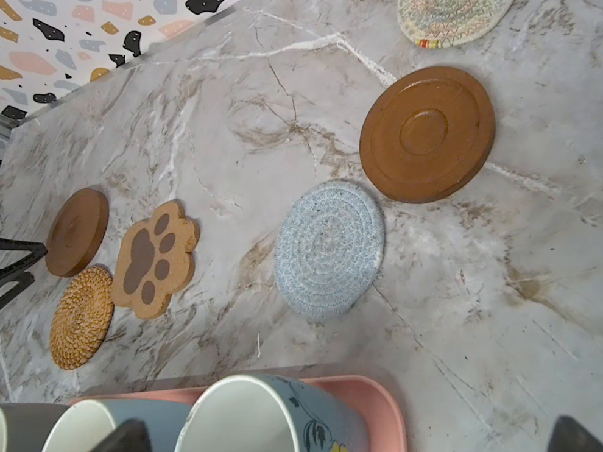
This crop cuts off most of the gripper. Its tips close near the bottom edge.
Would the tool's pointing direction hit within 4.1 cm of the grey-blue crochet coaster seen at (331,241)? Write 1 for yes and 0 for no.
0
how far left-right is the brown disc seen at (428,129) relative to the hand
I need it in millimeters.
Seen from the wrist camera, the brown disc seen at (428,129) is offset from the fingertips by 67 mm to the right.
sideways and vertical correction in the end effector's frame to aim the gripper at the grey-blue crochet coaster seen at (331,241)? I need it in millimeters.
Aligning the claw with the grey-blue crochet coaster seen at (331,241) in the end effector's frame takes 11 mm to the left and 87 mm down.
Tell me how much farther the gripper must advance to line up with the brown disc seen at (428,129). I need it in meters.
Ignoring sideways offset, the brown disc seen at (428,129) is ahead of the fingertips along the approach axis by 0.255 m.
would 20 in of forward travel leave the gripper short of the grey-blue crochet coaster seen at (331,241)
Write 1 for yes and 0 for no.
0
